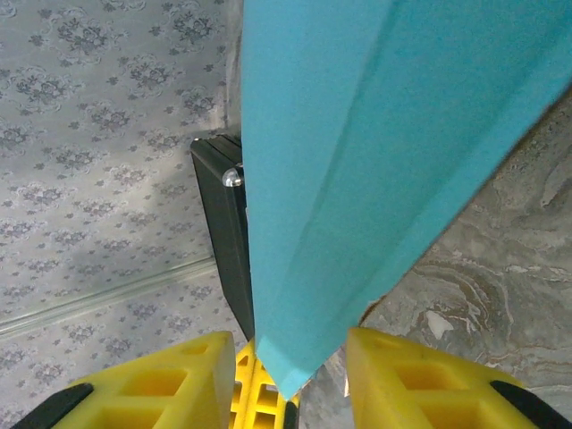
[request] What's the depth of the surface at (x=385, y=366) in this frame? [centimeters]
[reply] Looks like 7.0 centimeters.
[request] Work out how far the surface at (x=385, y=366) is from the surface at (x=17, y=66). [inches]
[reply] Around 20.1 inches.
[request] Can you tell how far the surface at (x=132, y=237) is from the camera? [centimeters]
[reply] Around 70.0 centimeters.
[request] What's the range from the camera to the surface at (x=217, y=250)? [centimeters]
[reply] I'd say 55.5 centimeters.
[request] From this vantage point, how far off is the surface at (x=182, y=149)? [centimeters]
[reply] I'd say 58.8 centimeters.
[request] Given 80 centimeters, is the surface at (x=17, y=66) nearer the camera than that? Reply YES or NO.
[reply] YES
